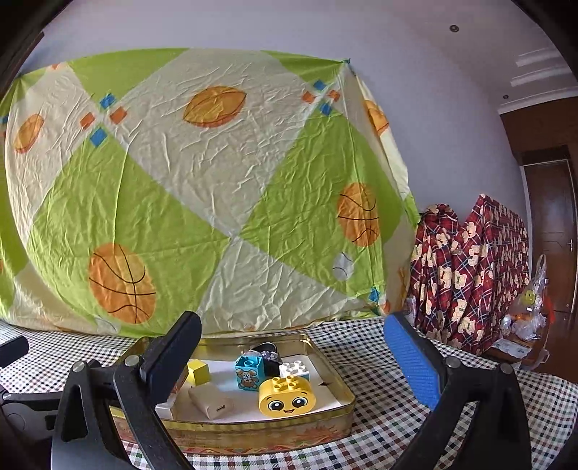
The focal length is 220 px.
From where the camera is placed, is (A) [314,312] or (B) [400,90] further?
(B) [400,90]

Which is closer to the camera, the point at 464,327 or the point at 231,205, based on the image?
the point at 231,205

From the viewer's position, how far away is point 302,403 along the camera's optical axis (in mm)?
202

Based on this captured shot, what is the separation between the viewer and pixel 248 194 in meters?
0.431

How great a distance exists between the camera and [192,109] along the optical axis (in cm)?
37.8

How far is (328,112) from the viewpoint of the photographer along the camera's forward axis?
50.7 centimetres

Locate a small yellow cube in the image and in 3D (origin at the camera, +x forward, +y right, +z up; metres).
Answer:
(198, 372), at (0.253, -0.127, -0.170)

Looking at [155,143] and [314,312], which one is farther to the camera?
[314,312]

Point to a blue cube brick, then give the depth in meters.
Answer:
(249, 372), 0.249 meters

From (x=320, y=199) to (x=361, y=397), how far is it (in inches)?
15.88

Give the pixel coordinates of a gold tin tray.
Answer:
[253, 432]

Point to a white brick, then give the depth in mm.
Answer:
(294, 371), 241 mm

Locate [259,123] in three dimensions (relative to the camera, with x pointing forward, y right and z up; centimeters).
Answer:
(44.0, -7.1, 28.1)

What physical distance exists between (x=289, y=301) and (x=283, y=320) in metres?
0.043

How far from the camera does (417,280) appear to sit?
0.613 metres

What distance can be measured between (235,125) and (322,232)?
307 millimetres

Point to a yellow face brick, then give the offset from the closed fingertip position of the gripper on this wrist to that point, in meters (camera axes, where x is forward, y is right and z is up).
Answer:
[287, 398], offset (0.070, -0.006, -0.123)

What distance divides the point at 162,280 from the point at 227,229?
0.161 metres

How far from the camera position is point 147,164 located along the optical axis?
0.347m

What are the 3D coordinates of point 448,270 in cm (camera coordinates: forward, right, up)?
(56.7, 49.3, -6.9)

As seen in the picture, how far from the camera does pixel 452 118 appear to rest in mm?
746

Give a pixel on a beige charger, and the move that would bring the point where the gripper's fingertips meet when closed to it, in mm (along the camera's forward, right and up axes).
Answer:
[211, 401], offset (65, -91, -135)

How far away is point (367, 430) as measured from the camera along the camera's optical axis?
6.75 inches
